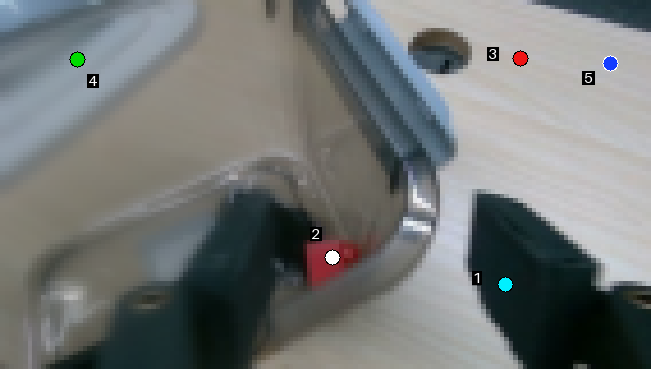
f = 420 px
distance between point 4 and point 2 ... 27.7 cm
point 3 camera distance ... 32.4 cm
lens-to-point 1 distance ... 8.3 cm
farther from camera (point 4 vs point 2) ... point 4
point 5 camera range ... 31.5 cm
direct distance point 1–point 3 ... 29.4 cm
